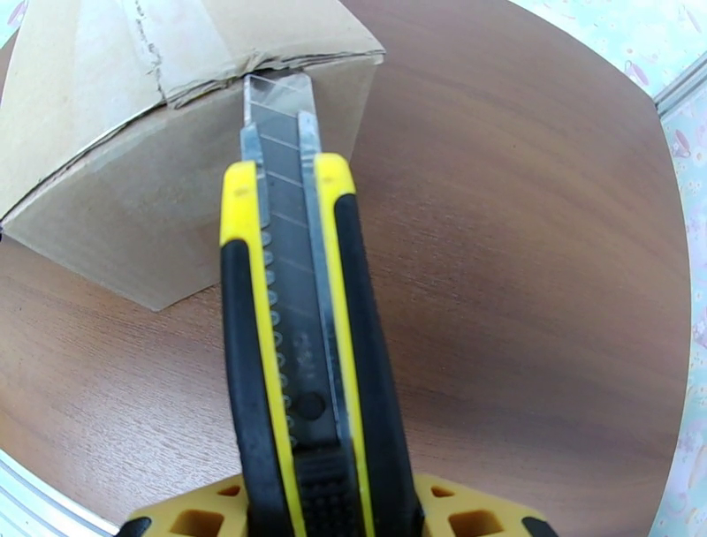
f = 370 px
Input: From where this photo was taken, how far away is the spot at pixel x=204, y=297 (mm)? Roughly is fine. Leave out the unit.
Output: 231
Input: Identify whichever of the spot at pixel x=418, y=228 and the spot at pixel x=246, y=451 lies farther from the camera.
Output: spot at pixel x=418, y=228
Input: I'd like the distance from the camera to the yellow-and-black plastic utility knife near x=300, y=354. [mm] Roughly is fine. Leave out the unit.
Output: 69
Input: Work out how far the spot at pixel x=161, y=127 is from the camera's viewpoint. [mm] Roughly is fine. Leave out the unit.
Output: 81
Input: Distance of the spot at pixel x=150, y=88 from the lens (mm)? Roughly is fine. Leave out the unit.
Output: 77
